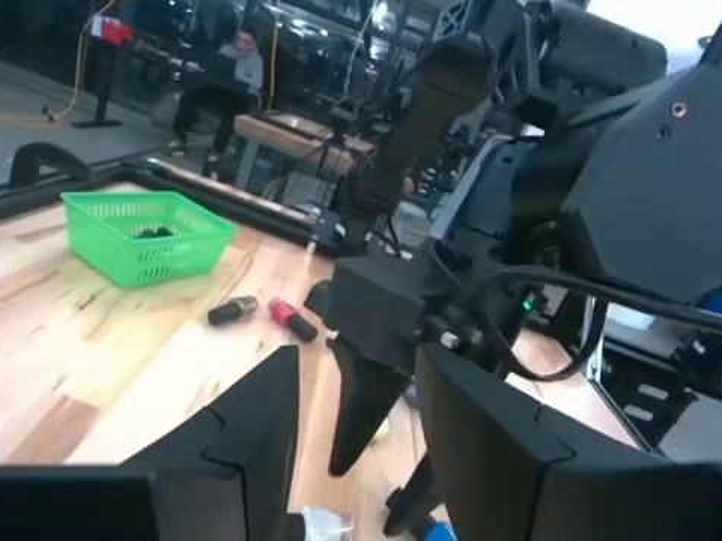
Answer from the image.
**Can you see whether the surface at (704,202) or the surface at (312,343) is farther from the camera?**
surface at (312,343)

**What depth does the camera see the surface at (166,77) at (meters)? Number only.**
4.07

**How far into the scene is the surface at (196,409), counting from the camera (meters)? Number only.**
0.34

